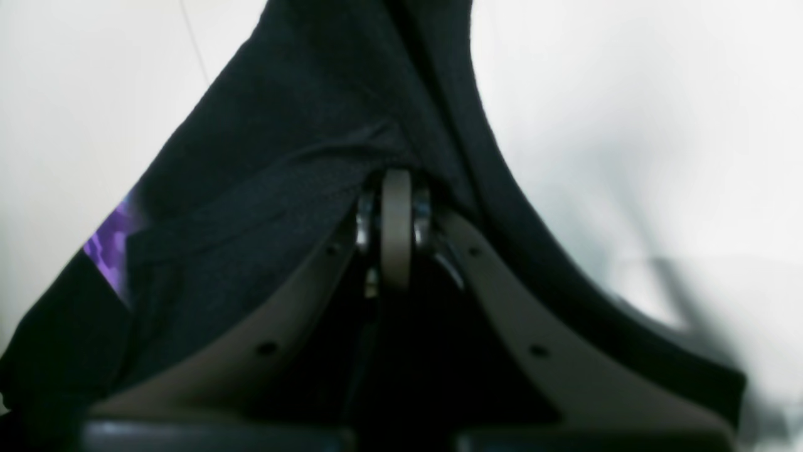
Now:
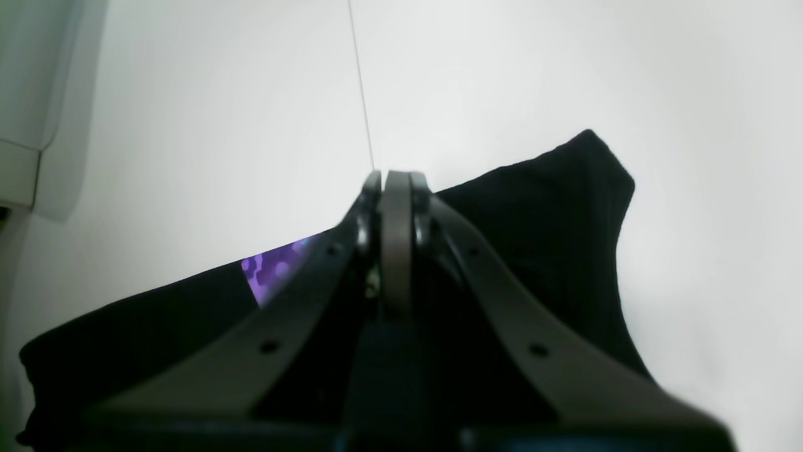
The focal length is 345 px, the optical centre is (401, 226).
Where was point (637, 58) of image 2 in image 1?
out of view
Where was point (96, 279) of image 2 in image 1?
out of view
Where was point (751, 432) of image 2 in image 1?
[738, 236]
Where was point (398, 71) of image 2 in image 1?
out of view
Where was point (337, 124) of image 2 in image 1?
out of view
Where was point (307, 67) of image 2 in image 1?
out of view
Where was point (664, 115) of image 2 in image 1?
out of view
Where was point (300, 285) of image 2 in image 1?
on the gripper
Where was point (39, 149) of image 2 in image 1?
out of view
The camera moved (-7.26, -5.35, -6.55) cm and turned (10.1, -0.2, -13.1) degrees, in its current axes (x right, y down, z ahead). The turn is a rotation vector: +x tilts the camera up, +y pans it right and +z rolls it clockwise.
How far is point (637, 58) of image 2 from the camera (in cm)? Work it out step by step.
In image 1: out of view, so can't triangulate
Estimated depth ≈ 19.0 cm
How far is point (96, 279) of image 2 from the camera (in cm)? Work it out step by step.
In image 1: out of view, so can't triangulate
Estimated depth ≈ 40.7 cm
